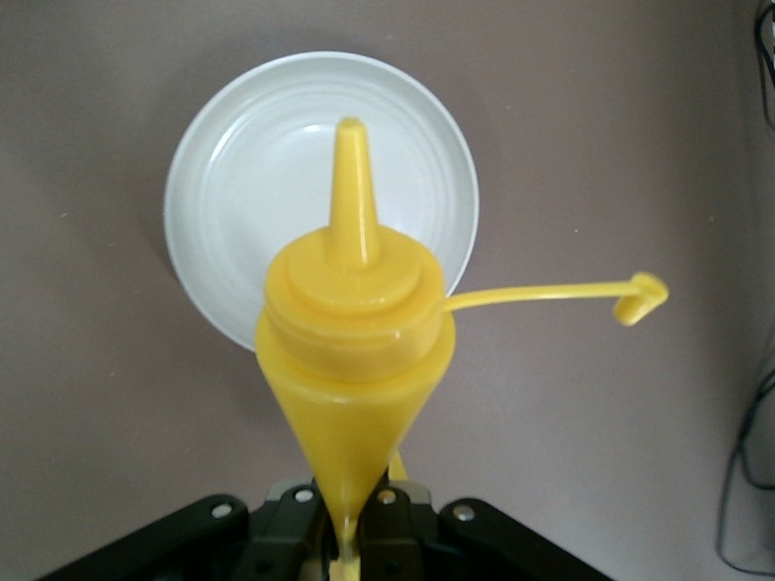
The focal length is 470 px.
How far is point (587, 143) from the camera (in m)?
0.367
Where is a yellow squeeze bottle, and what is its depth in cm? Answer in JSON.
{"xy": [356, 327], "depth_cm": 9.0}
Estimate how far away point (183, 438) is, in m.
0.341
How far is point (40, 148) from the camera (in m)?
0.256
